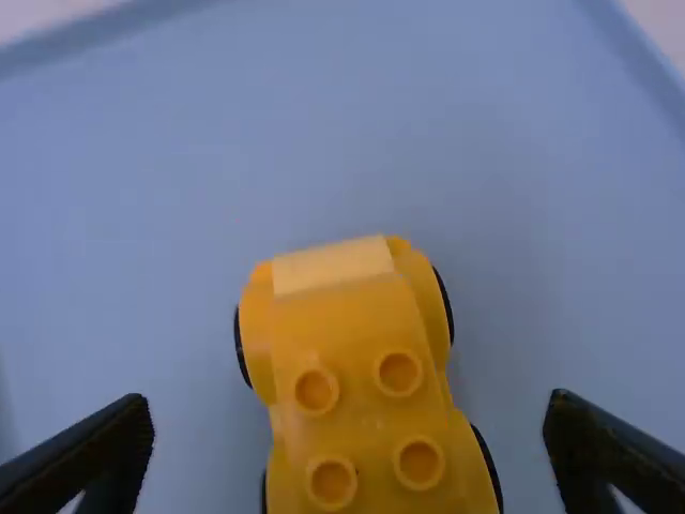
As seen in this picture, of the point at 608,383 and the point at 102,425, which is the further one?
the point at 608,383

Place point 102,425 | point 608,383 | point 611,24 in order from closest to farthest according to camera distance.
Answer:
point 102,425
point 608,383
point 611,24

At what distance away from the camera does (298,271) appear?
0.355ft

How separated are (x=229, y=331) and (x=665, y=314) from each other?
0.146 metres

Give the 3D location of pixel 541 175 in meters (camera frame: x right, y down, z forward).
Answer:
(0.072, -0.032, 0.152)

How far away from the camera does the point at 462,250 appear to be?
0.483 ft

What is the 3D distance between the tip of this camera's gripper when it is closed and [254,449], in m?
0.056

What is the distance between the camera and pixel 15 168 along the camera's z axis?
162 millimetres

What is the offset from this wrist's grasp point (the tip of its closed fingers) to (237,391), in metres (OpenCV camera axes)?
(-0.036, 0.008, 0.044)

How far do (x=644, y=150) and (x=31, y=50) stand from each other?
0.244m

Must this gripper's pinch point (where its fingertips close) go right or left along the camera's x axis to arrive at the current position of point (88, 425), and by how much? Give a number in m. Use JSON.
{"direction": "left", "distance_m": 0.047}

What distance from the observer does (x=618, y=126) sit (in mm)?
155

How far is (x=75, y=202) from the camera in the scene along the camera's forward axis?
0.158m

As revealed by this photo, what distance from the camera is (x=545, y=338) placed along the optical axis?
13.8 centimetres

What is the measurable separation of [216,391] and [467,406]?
0.082m

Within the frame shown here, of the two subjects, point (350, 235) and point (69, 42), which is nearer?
point (350, 235)

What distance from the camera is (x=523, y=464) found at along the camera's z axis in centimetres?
12.9

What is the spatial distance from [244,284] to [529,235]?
0.333 feet

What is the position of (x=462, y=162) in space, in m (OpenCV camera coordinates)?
(0.044, -0.037, 0.155)

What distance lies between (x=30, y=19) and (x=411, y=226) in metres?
0.190

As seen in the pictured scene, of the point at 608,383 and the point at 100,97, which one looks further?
the point at 100,97

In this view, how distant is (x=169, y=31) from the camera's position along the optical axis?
0.577 ft

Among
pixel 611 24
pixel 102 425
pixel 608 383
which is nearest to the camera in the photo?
pixel 102 425

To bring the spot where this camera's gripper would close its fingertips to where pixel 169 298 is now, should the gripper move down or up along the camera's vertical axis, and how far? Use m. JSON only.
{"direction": "up", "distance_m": 0.022}

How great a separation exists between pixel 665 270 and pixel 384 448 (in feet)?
0.398

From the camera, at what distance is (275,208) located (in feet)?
0.508

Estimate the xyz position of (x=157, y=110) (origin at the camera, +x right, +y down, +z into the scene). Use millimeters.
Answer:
(-74, -60, 167)
